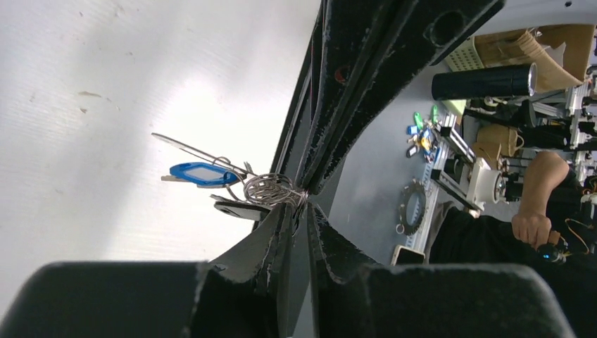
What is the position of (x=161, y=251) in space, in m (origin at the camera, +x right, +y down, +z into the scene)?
(-0.161, 0.091, 0.347)

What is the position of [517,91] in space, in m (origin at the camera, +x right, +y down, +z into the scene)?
(0.470, -0.176, 0.659)

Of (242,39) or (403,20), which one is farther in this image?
(242,39)

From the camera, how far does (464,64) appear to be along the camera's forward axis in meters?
0.762

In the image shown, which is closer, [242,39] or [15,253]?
[15,253]

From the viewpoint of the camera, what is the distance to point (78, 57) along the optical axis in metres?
0.275

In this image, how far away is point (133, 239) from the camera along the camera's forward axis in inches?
12.79

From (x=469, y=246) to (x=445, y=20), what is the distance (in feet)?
3.702

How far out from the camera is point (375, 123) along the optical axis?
0.617 meters

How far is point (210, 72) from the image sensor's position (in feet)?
1.197

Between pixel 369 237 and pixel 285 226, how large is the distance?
0.569 m

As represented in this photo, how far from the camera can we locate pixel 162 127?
1.096ft

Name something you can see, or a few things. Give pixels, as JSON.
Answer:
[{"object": "wire coil", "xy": [271, 189]}]

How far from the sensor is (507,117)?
3.121 metres

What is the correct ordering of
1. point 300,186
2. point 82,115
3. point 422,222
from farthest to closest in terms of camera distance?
point 422,222 > point 82,115 > point 300,186

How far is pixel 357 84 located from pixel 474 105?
12.352 ft

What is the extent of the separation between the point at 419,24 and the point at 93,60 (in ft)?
1.012

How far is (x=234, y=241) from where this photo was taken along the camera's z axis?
1.358 ft
